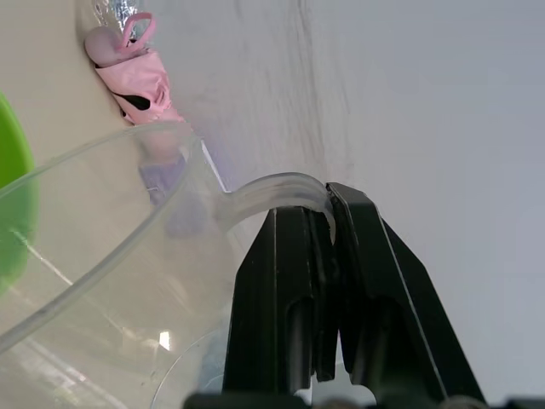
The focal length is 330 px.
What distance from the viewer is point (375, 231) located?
0.068 m

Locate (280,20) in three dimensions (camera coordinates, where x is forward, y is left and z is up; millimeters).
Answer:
(565, -14, 310)

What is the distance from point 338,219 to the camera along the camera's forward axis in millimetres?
73

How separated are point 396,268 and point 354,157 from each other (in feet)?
1.908

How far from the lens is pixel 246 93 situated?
603mm

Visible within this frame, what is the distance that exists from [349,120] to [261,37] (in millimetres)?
211

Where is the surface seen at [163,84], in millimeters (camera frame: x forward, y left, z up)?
(474, 155, 167)

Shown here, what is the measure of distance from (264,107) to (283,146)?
8.0 cm

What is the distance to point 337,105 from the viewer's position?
1.938ft

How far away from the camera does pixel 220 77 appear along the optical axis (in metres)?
0.593

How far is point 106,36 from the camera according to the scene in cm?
41.0

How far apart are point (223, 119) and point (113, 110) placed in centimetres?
21.5

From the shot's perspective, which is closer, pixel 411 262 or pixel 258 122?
pixel 411 262

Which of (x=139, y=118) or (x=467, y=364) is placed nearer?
(x=467, y=364)

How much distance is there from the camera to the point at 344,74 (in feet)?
1.881

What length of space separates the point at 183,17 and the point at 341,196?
59.5cm

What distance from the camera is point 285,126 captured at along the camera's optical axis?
0.624 m

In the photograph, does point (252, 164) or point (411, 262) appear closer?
point (411, 262)

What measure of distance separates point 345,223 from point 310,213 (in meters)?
0.011

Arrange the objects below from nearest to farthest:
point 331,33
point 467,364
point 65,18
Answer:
point 467,364, point 65,18, point 331,33

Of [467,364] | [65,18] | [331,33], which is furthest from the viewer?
[331,33]

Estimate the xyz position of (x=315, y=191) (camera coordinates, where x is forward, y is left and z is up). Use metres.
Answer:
(0.083, -0.011, 0.003)

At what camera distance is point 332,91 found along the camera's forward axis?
0.585 metres
